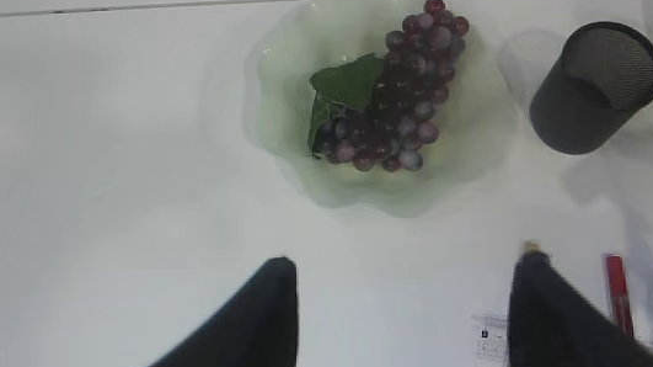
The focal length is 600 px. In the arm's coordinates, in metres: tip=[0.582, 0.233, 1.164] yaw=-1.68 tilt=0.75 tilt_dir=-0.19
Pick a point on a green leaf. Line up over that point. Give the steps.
Green leaf: pixel (348, 84)
Where the gripper would land: (360, 361)
Gap right in the image ≈ -0.018 m
Gap up in the image ≈ 0.222 m
Image right, in the arm's axes = (cos(yaw), sin(yaw)) = (cos(-1.68), sin(-1.68)) = (-0.109, -0.994)
Image up, in the arm's axes = (-sin(yaw), cos(yaw)) = (0.994, -0.109)
Move = gap right × image right + gap up × image up = -0.018 × (-0.109, -0.994) + 0.222 × (0.994, -0.109) = (0.223, -0.006) m
New position = tip + move = (0.582, 0.233) + (0.223, -0.006) = (0.805, 0.227) m
Distance to move = √(0.223² + (-0.006)²) = 0.223 m
Lined up before moving (within 0.02 m)? 0.223 ≥ 0.02, so no
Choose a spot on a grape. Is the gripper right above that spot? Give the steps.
Grape: pixel (411, 159)
Where the gripper would land: (360, 361)
Gap right in the image ≈ 0.038 m
Gap up in the image ≈ 0.163 m
Image right, in the arm's axes = (cos(yaw), sin(yaw)) = (cos(-1.68), sin(-1.68)) = (-0.109, -0.994)
Image up, in the arm's axes = (-sin(yaw), cos(yaw)) = (0.994, -0.109)
Move = gap right × image right + gap up × image up = 0.038 × (-0.109, -0.994) + 0.163 × (0.994, -0.109) = (0.158, -0.056) m
New position = tip + move = (0.582, 0.233) + (0.158, -0.056) = (0.740, 0.177) m
Distance to move = √(0.158² + (-0.056)²) = 0.168 m
Lined up (within 0.02 m)? 0.168 ≥ 0.02, so no
